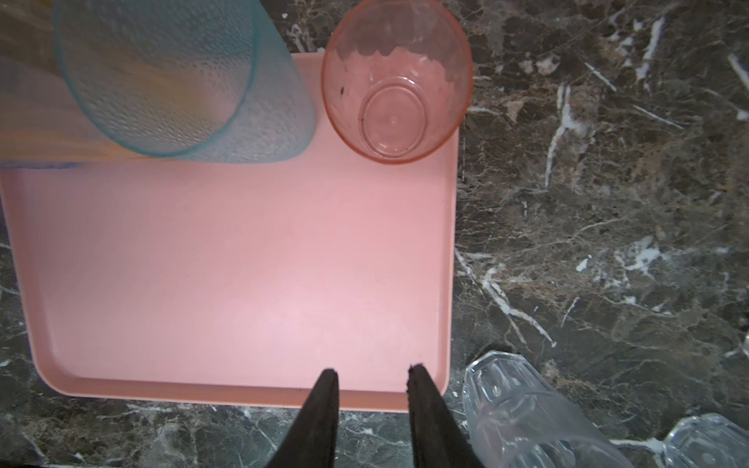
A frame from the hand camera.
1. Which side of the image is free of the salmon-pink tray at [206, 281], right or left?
Right.
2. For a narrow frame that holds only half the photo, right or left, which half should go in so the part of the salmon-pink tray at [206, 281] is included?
Left.
